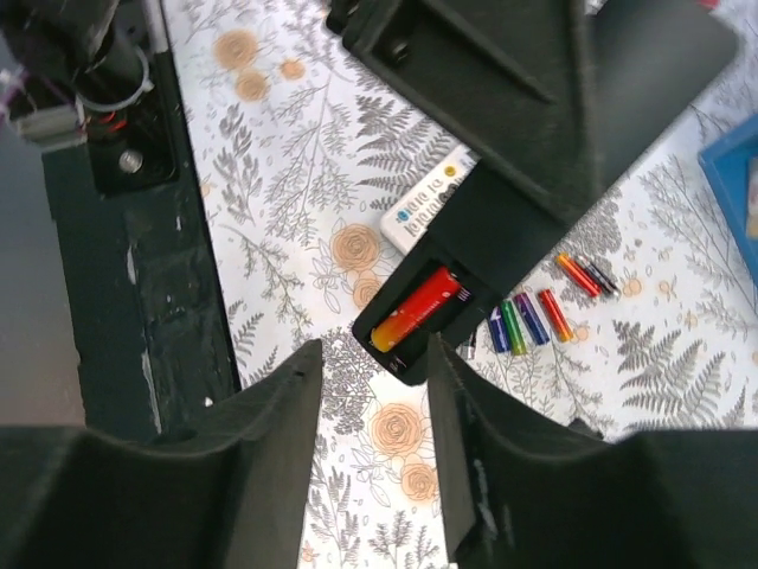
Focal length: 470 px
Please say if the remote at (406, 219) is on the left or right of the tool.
right

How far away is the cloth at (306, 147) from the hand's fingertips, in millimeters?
292

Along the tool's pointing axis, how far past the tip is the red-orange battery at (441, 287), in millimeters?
27

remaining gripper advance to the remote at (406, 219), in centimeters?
19.3

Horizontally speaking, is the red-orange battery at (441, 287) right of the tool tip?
Yes.

